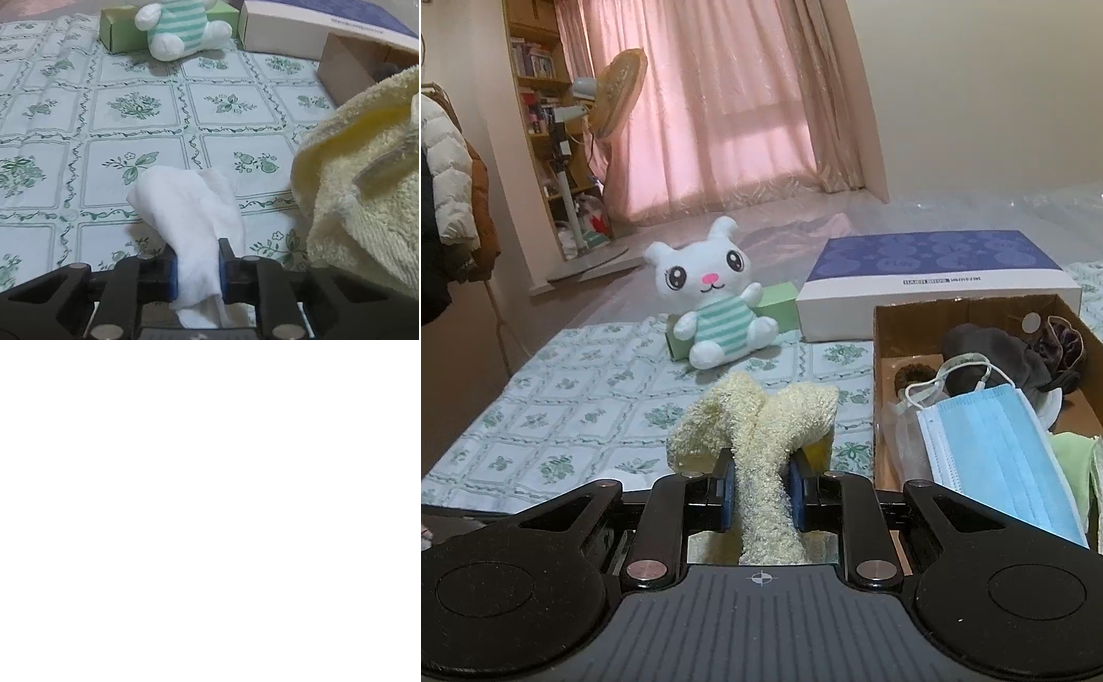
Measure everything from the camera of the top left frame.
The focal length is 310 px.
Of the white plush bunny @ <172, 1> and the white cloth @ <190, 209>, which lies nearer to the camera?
The white cloth is nearer the lens.

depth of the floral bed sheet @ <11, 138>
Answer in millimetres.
The depth is 243 mm.

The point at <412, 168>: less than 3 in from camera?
No.

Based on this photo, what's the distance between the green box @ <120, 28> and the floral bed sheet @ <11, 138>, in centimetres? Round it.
Close to 20 cm.

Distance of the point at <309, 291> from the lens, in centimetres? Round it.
The depth is 9 cm.

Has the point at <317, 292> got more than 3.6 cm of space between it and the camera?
Yes.

